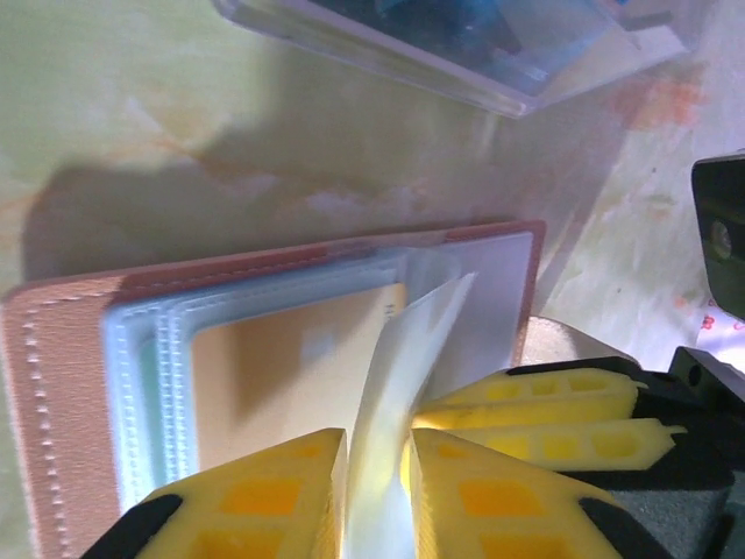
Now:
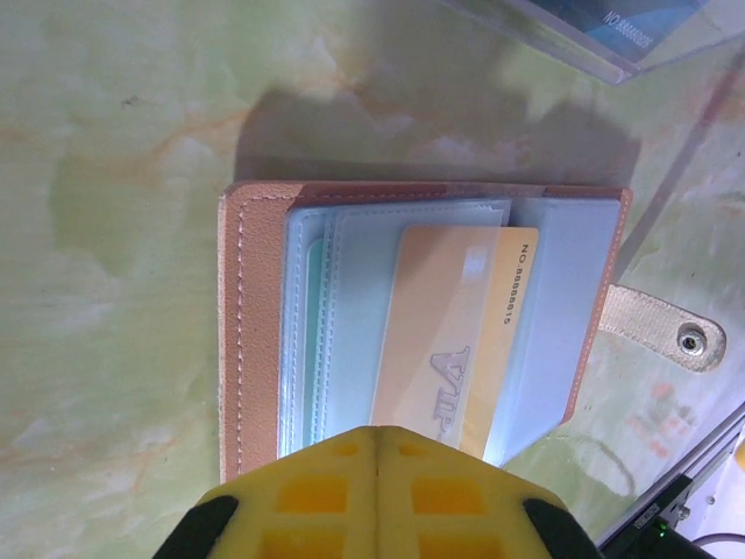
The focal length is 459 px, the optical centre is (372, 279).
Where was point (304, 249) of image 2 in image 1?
[131, 354]
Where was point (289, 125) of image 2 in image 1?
[101, 204]
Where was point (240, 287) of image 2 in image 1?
[42, 409]
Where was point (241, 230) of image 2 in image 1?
[32, 342]
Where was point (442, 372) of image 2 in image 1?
hidden
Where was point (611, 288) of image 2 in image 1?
[534, 320]
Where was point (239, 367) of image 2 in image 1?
[58, 501]
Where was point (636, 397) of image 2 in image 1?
hidden
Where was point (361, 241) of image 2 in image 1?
[206, 335]
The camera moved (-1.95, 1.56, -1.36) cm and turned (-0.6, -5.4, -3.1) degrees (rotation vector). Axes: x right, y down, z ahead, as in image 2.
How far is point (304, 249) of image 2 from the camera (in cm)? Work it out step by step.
Match in image 1: (131, 354)
Lens distortion: small
Without the rotation = (131, 354) rotated by (0.6, 5.4, 3.1) degrees = (181, 335)
Parallax in x = 181 − 304 = -123 px
Pixels from centre = 181 − 372 = -191 px
Depth = (focal length × move right − pixels from centre × move ahead) ÷ parallax = (459 × (-1.95) − (-191) × (-1.36)) ÷ (-123) = (-895.05 − 259.76) ÷ (-123) = -1154.81 ÷ (-123) = 9.4 cm
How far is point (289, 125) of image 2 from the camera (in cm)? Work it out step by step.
Match in image 1: (101, 204)
Lens distortion: small
Without the rotation = (101, 204) rotated by (0.6, 5.4, 3.1) degrees = (160, 190)
Parallax in x = 160 − 289 = -129 px
Pixels from centre = 160 − 372 = -212 px
Depth = (focal length × move right − pixels from centre × move ahead) ÷ parallax = (459 × (-1.95) − (-212) × (-1.36)) ÷ (-129) = (-895.05 − 288.32) ÷ (-129) = -1183.37 ÷ (-129) = 9.2 cm
